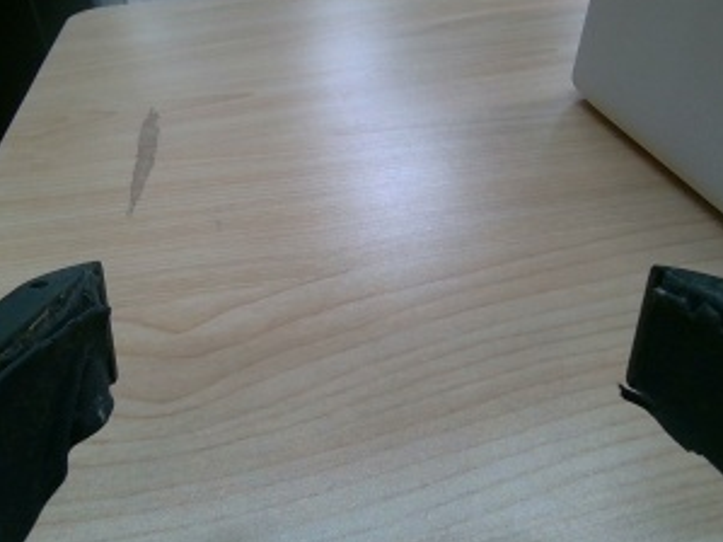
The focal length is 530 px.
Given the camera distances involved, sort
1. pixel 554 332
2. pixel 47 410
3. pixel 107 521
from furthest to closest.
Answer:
1. pixel 554 332
2. pixel 107 521
3. pixel 47 410

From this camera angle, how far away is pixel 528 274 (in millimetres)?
177

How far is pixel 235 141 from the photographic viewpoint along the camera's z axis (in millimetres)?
239

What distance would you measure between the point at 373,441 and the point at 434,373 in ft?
0.089

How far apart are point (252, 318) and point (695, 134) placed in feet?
0.570

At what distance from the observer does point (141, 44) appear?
0.330 m

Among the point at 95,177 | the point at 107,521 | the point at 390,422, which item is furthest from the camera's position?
the point at 95,177

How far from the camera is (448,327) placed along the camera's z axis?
160 mm

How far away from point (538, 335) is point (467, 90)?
16.3 cm

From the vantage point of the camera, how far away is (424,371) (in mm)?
148

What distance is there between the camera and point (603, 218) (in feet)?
0.657

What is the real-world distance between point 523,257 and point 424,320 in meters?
0.046

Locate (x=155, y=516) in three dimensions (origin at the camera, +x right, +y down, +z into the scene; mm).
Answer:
(-48, 57, 117)

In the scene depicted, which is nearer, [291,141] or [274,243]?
[274,243]

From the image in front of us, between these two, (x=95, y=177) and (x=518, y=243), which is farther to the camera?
(x=95, y=177)

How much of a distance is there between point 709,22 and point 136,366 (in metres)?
0.221

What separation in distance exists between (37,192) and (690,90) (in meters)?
0.259

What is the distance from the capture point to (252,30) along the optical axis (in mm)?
346

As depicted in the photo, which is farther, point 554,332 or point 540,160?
point 540,160

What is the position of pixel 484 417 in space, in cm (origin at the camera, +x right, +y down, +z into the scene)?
(3.1, 3.8, 13.9)

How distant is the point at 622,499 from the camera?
0.407ft

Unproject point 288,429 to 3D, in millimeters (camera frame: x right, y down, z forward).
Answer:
(-19, 41, 134)

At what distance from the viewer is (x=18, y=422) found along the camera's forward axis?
0.063 m
